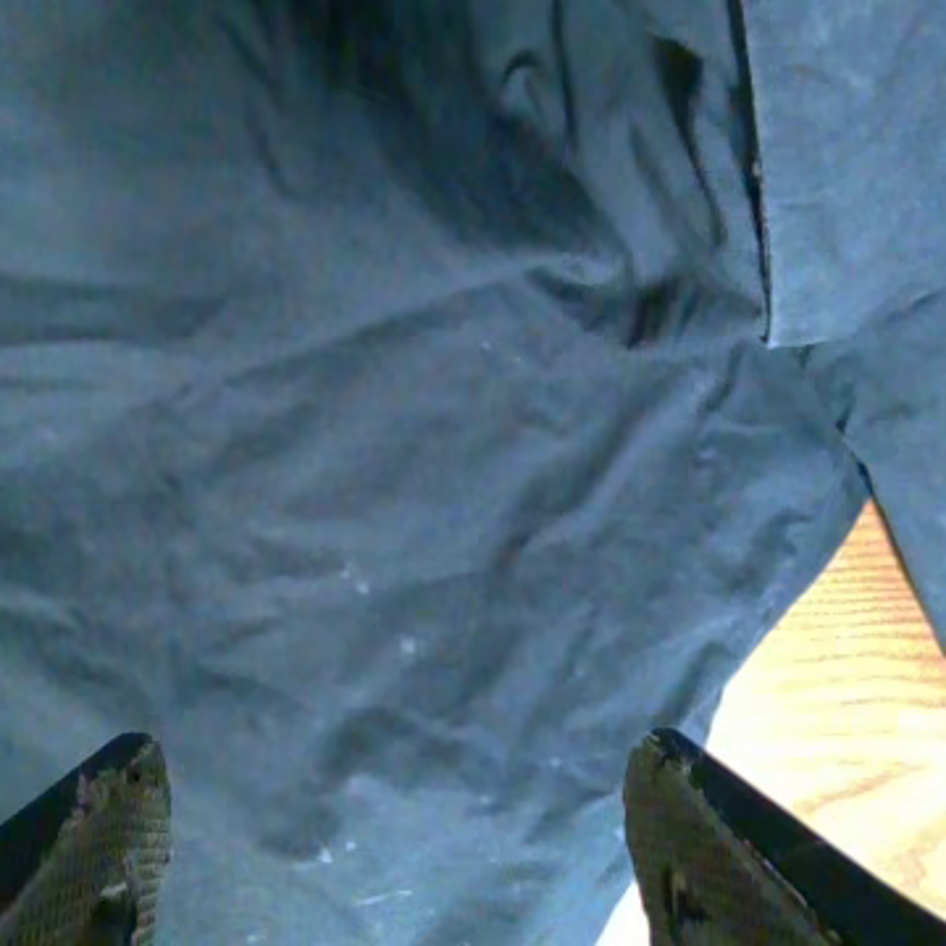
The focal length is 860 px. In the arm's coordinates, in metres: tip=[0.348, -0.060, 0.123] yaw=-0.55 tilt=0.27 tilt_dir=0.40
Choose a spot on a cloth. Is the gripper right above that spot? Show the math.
Cloth: pixel (232, 419)
Going straight down, the gripper lands at: (317, 484)
Error right in the image ~ -0.021 m
Error up in the image ~ 0.017 m
Image right, in the arm's axes = (cos(yaw), sin(yaw)) = (cos(-0.55), sin(-0.55)) = (0.853, -0.523)
Image up, in the arm's axes = (-sin(yaw), cos(yaw)) = (0.523, 0.853)
Move = error right * image right + error up * image up = -0.021 * (0.853, -0.523) + 0.017 * (0.523, 0.853) = (-0.009, 0.025) m
Goal = tip + move = (0.348, -0.060) + (-0.009, 0.025) = (0.339, -0.035) m
Length of the move = sqrt((-0.009)**2 + 0.025**2) = 0.027 m
Lined up (within 0.02 m)? 0.027 >= 0.02, so no
